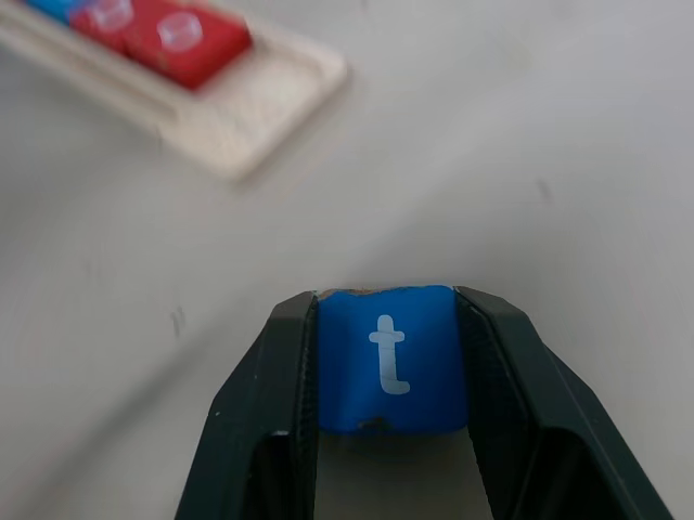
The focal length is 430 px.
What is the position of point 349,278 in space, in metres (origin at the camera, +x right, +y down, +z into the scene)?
(0.002, 0.005, 0.112)

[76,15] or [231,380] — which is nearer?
[231,380]

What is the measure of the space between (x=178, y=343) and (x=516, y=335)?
3.07 inches

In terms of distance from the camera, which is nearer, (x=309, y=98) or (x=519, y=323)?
(x=519, y=323)

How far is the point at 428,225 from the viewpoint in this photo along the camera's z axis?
0.118 metres

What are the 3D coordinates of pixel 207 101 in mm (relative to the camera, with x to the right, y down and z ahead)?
(-46, -54, 146)

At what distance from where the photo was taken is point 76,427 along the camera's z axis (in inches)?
3.80

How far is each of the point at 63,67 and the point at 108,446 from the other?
0.137 meters

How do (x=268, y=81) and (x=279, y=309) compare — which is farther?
(x=268, y=81)

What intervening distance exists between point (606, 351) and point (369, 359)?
56mm

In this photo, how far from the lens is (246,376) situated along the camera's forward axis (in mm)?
66

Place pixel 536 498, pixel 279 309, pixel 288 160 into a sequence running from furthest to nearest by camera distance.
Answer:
1. pixel 288 160
2. pixel 279 309
3. pixel 536 498

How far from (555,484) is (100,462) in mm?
90

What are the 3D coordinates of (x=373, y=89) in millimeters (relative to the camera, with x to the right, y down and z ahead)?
(11, -58, 147)

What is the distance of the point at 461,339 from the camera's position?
89mm

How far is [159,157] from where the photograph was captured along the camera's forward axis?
135 mm

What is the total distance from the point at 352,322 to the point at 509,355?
34mm

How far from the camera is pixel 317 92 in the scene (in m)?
0.146

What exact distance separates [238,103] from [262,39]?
1.45 inches

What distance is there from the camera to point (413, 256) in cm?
11.4

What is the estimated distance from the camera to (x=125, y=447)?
94 mm

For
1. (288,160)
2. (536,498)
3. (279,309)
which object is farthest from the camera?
(288,160)

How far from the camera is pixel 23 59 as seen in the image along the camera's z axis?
160 mm
